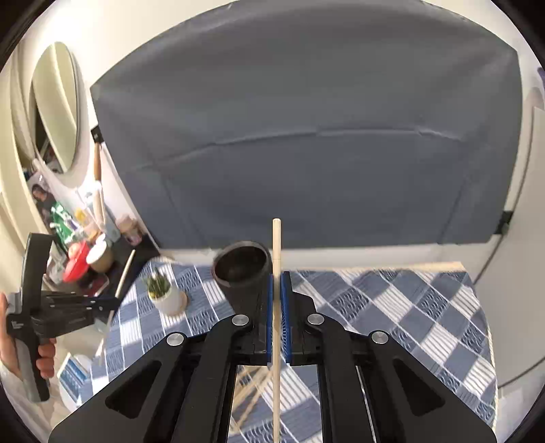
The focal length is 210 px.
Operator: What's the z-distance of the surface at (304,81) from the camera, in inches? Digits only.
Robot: 11.8
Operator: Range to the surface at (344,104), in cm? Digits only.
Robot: 31.3
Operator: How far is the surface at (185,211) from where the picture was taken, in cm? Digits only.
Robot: 54.5
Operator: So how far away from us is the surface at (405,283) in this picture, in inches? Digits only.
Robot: 15.9
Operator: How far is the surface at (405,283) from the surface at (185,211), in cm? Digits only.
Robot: 59.2
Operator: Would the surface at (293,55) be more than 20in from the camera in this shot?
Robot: No.
